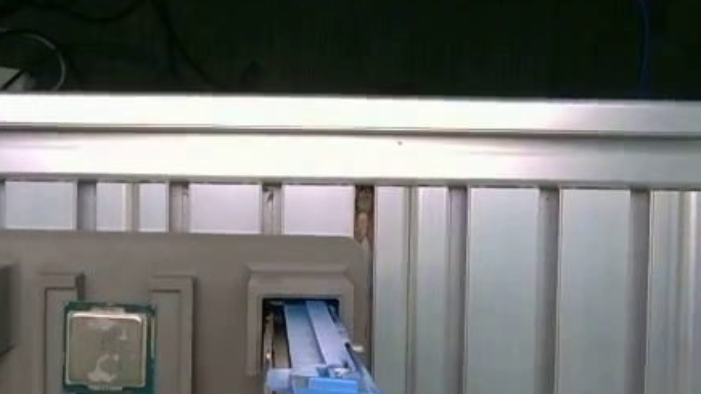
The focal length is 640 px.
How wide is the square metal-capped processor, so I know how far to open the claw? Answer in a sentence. The width across the square metal-capped processor works out to 1.4 in.
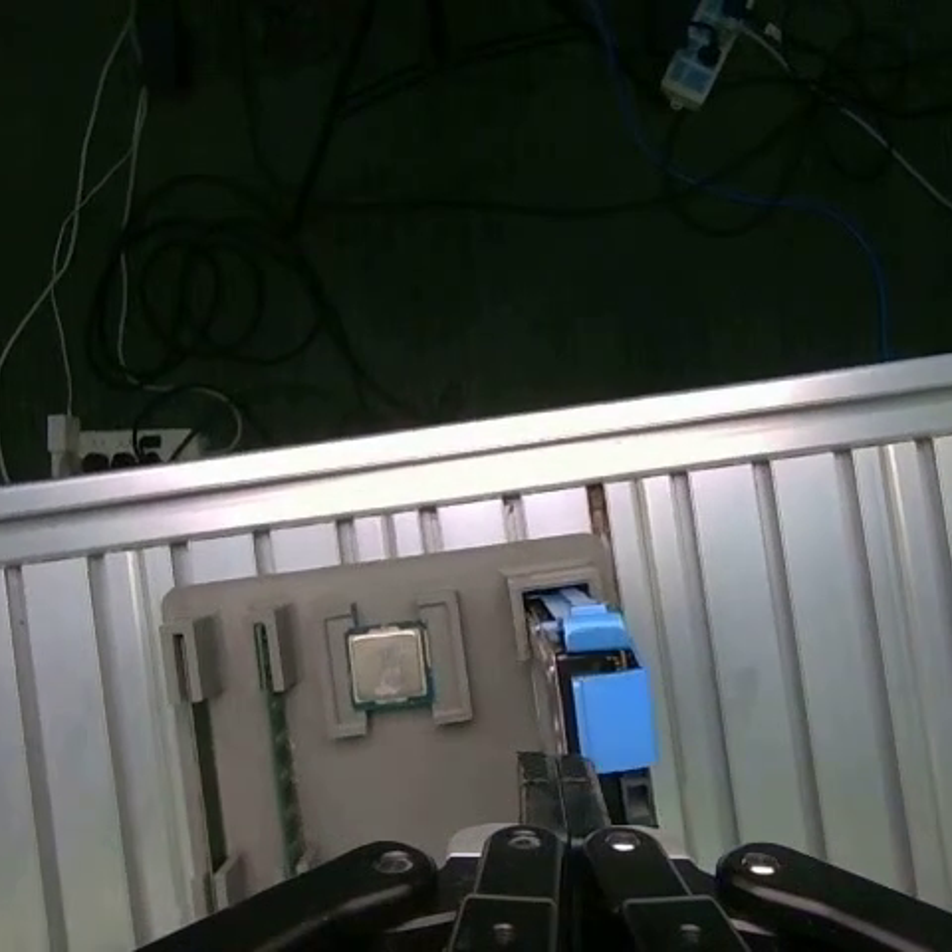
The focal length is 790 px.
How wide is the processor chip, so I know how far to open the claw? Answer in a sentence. The width across the processor chip works out to 1.3 in.
